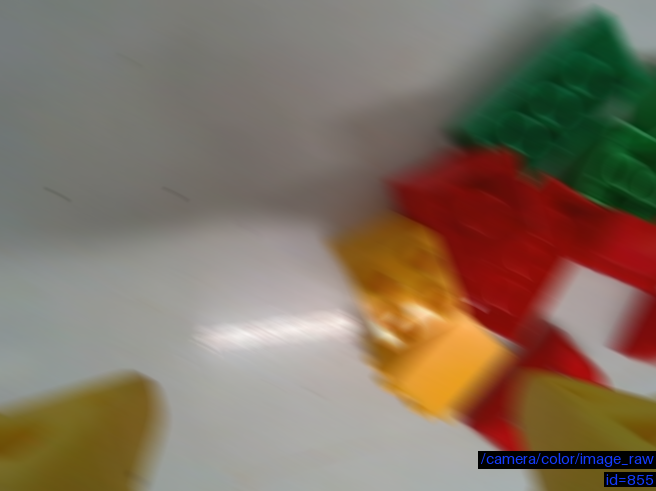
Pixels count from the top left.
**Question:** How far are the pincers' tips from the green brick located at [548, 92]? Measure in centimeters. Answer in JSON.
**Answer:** {"estimate_cm": 12.7}

